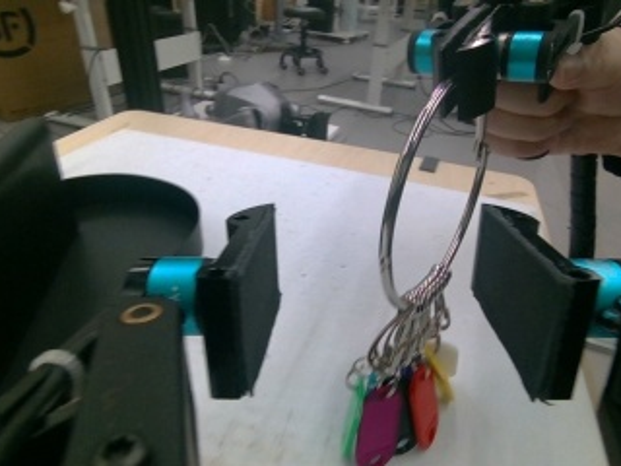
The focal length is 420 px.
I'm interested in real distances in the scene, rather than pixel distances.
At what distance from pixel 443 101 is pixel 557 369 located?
86 mm

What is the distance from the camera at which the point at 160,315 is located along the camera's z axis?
67mm

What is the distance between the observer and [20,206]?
26.0cm

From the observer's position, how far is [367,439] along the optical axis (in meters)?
0.192

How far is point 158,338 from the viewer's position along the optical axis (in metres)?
0.062

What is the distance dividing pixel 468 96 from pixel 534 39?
1.02 inches

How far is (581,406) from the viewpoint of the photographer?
0.232 metres

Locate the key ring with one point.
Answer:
[433, 195]

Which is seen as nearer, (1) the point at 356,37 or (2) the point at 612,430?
(2) the point at 612,430

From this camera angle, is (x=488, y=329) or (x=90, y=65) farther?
(x=90, y=65)

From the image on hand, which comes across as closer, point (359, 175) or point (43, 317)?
point (43, 317)

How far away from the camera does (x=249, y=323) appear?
0.083 metres

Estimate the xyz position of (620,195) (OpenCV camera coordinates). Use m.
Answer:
(1.453, -0.178, 1.868)

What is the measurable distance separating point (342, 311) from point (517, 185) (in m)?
0.333

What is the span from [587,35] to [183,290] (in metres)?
0.182

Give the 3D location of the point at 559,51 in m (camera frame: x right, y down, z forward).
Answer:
(0.083, -0.061, 0.134)

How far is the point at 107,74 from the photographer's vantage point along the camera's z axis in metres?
1.947

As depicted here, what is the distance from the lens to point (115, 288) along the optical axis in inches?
11.84
